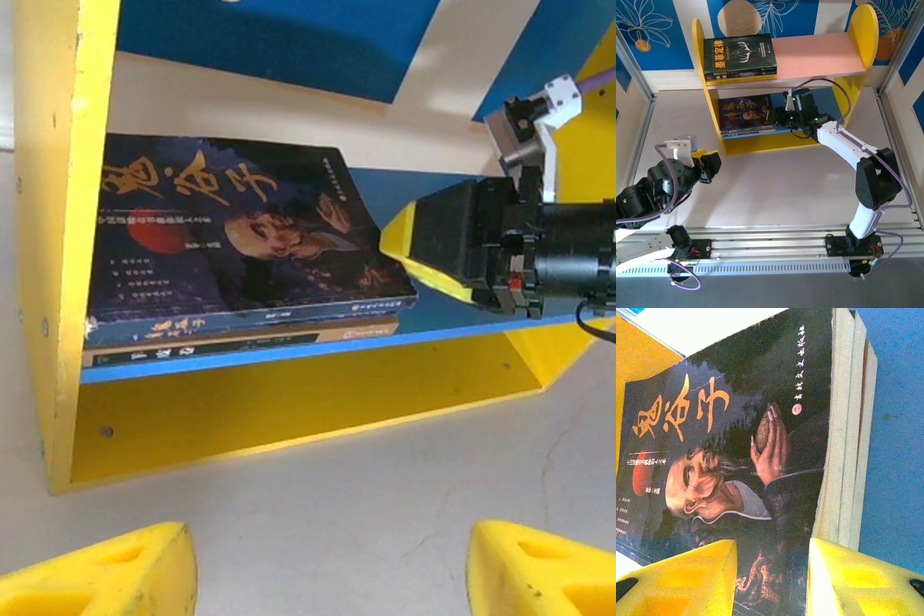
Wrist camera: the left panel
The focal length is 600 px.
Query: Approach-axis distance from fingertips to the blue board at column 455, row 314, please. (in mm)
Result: Close to 354 mm.
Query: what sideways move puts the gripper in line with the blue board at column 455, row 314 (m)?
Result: About 0.099 m right, I think.
